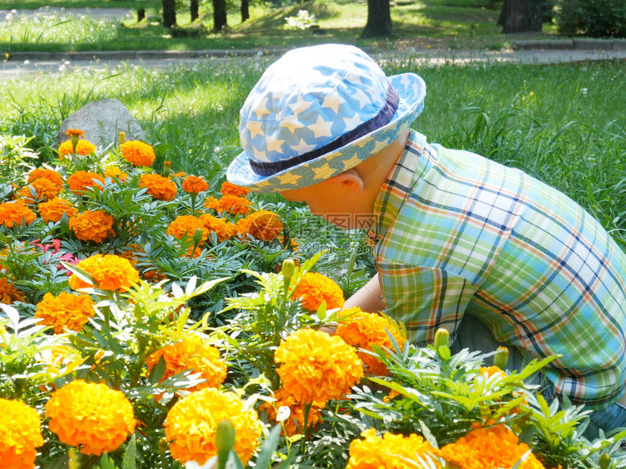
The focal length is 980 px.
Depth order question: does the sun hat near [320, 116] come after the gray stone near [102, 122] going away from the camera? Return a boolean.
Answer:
false
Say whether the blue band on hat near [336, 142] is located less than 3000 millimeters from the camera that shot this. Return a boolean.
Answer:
true
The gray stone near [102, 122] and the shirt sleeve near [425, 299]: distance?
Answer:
1200 millimeters
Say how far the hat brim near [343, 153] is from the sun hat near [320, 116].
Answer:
50 millimeters
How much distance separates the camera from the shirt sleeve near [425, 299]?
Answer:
1158 millimeters
